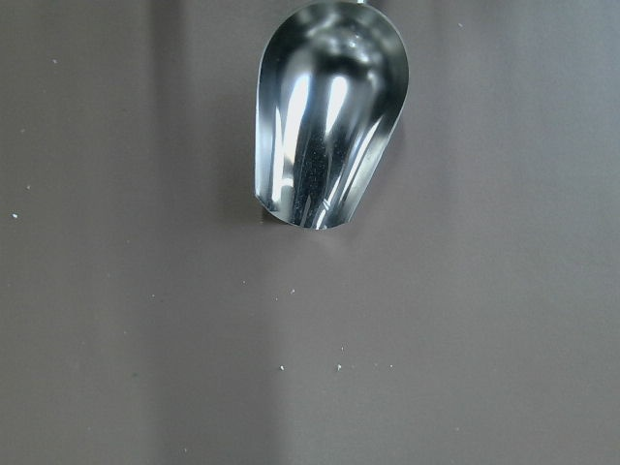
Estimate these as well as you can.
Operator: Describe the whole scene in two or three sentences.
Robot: A shiny silver metal scoop lies on a plain grey-brown surface, with its open end pointing towards the bottom of the photo and its handle mostly out of view at the top. A few tiny pale specks are scattered over the surface, which is otherwise bare.
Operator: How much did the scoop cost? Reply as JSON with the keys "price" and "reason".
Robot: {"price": null, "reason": "The photo doesn't show what the scoop cost."}
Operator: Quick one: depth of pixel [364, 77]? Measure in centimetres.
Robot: 29.6
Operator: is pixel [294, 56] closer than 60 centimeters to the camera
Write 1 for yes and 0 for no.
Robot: 1
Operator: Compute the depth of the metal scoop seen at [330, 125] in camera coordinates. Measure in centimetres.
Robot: 29.9
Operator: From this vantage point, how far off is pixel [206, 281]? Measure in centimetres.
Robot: 32.4
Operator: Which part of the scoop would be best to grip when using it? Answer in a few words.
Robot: Its handle, at the top edge.
